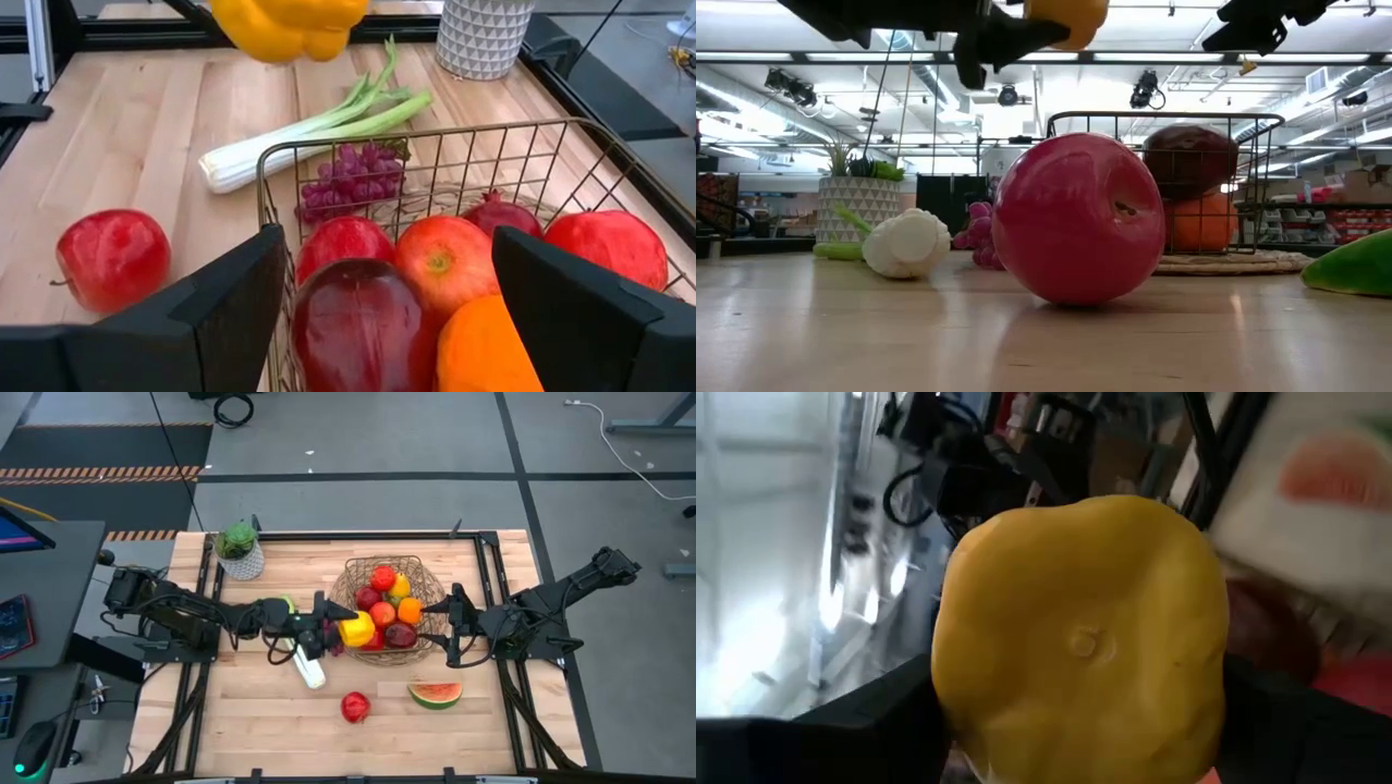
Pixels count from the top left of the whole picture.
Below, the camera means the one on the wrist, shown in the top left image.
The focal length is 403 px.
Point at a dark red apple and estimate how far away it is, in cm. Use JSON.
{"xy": [363, 326], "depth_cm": 19.3}
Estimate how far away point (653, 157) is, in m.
1.869
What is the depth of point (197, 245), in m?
0.377
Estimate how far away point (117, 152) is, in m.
0.461
